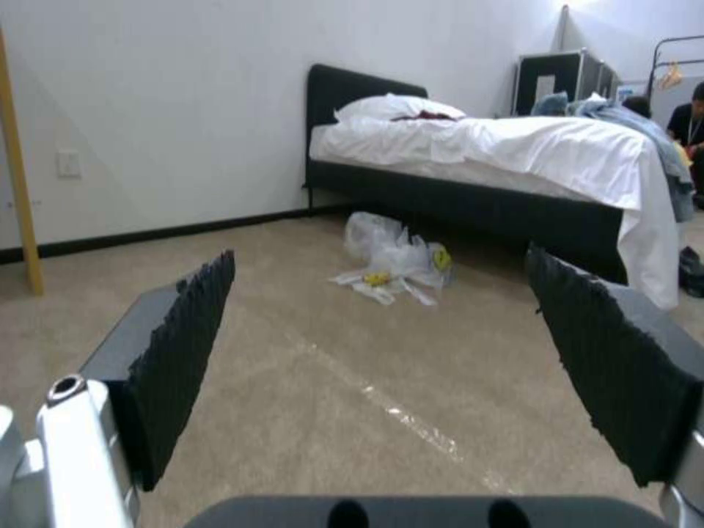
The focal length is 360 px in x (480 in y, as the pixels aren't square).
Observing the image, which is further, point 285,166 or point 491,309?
point 285,166

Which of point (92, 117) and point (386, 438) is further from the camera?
point (92, 117)

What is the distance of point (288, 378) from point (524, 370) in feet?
2.249

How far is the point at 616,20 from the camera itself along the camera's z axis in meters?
4.839

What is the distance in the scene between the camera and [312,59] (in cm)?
257.3

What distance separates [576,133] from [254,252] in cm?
154.4

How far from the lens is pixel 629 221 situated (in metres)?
1.260

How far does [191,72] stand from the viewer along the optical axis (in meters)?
2.012

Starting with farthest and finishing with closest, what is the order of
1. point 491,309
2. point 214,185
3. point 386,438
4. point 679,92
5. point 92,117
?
point 679,92 > point 214,185 > point 92,117 > point 491,309 > point 386,438

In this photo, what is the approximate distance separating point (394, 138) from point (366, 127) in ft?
0.932

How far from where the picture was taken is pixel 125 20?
5.770ft

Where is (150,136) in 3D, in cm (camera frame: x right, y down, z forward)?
(-108.7, -52.1, 190.9)

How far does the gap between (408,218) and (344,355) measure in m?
1.219

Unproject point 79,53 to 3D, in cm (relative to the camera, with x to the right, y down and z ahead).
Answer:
(-127.9, -74.4, 165.8)

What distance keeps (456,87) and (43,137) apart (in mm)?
3592

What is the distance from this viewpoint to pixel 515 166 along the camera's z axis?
1.577m

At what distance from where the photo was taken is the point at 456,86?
3919mm

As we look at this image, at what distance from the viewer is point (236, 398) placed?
34.67 inches

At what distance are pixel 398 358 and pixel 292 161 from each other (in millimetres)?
1777

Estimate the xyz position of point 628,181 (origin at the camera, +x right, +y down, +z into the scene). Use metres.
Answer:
(0.995, -0.225, 1.273)

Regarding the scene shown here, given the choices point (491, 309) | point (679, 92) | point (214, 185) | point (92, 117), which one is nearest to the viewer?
point (491, 309)

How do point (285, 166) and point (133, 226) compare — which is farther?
point (285, 166)

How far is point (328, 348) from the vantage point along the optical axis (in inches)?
43.66
